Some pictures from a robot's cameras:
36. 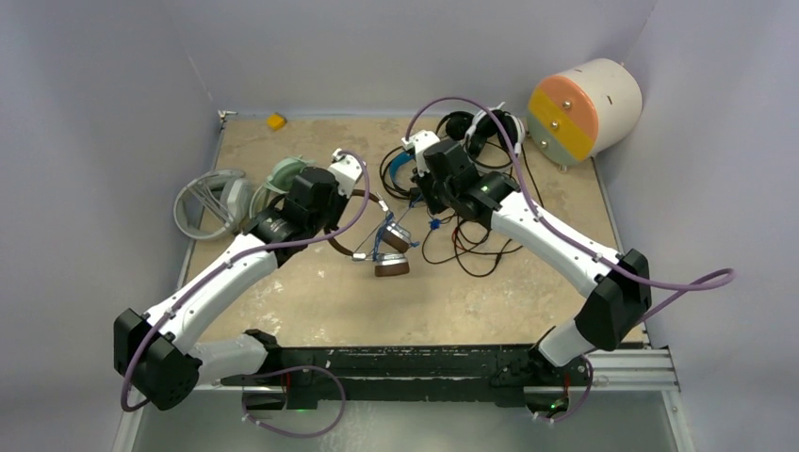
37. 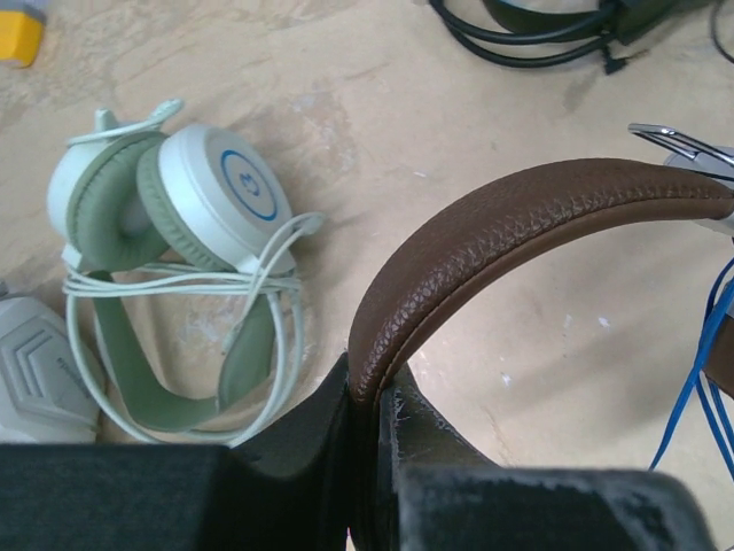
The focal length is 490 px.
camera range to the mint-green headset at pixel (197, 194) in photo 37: 279 millimeters
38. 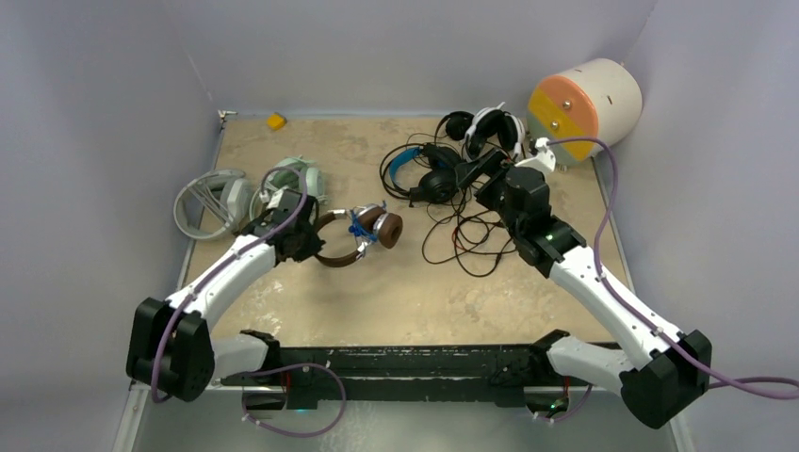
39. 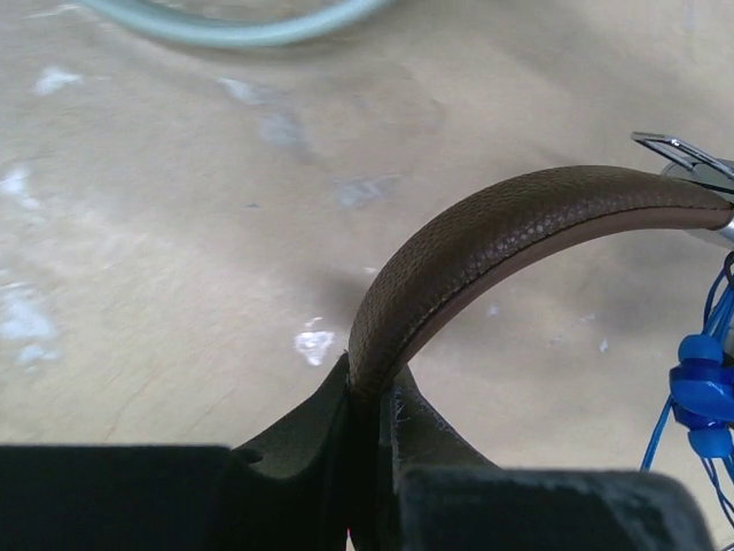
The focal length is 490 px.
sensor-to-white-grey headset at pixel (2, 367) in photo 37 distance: 329 millimeters
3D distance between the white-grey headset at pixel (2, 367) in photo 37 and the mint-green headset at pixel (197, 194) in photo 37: 180 millimeters
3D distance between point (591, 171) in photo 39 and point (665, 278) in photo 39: 175 millimeters
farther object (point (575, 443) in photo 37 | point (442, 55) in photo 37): point (442, 55) in photo 37
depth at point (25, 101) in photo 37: 468 millimeters
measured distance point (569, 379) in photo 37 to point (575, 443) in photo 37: 40 millimeters
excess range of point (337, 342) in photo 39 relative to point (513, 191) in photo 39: 117 millimeters
